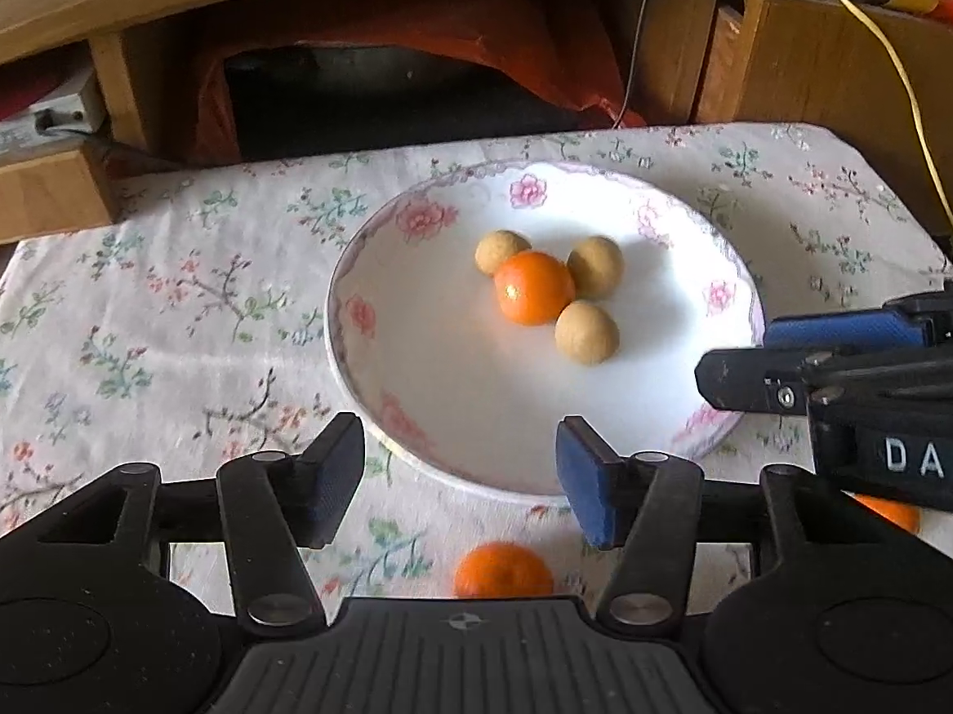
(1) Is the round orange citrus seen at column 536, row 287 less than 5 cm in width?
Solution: Yep.
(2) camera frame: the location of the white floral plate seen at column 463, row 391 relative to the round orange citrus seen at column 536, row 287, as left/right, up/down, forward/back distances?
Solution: Left by 3.1 cm, down by 4.3 cm and back by 0.8 cm.
